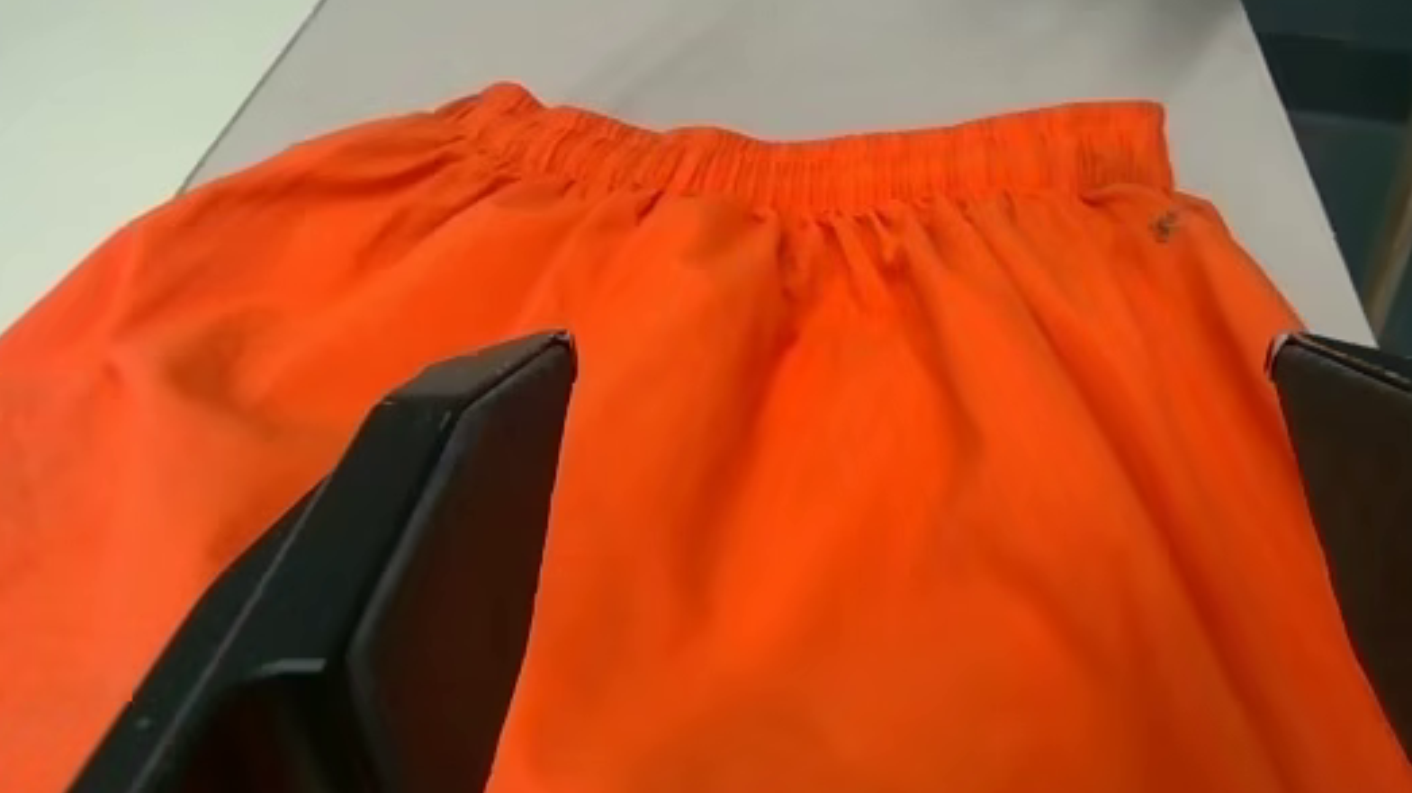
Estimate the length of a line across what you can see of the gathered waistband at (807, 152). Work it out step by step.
Physical size: about 19.8 cm
Edge pixels: (480, 143), (1166, 163)
Size in pixels = sqrt((1166 - 480)^2 + (163 - 143)^2) = 686 px
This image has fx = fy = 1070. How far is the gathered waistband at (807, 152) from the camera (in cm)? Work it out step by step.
Distance = focal length * physical size / size in pixels = 1070 * 19.8 / 686 = 30.9 cm
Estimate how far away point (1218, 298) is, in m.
0.24
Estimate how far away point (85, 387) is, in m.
0.26
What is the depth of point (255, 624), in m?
0.06
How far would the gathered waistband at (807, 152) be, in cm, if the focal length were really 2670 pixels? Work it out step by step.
Distance = focal length * physical size / size in pixels = 2670 * 19.8 / 686 = 77.1 cm
